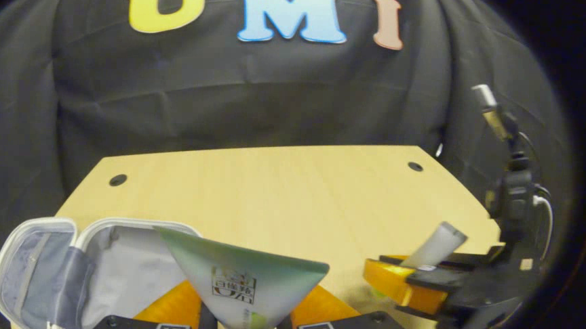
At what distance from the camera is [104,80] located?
1.978 feet

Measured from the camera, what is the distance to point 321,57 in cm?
75.1

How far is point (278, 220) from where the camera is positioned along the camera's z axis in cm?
41.8

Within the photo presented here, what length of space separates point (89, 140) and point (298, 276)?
1.151 m

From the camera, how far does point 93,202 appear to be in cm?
37.6

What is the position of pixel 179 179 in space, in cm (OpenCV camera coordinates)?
(-29.2, 4.1, 50.6)

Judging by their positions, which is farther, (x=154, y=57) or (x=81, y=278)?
(x=154, y=57)

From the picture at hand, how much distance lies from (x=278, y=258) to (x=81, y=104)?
1151 mm

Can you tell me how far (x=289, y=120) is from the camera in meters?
0.850

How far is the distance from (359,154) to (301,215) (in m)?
0.367

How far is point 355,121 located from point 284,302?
0.918 meters

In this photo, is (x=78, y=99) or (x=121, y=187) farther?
(x=78, y=99)

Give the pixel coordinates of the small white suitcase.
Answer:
(64, 273)

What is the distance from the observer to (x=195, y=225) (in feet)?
1.240

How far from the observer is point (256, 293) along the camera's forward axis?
0.067 m

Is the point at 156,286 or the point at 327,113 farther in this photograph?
the point at 327,113

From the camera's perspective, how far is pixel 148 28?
559 mm

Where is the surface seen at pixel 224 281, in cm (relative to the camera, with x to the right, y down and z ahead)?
(-2.4, 5.1, 6.8)

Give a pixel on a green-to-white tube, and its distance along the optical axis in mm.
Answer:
(240, 283), 67 mm
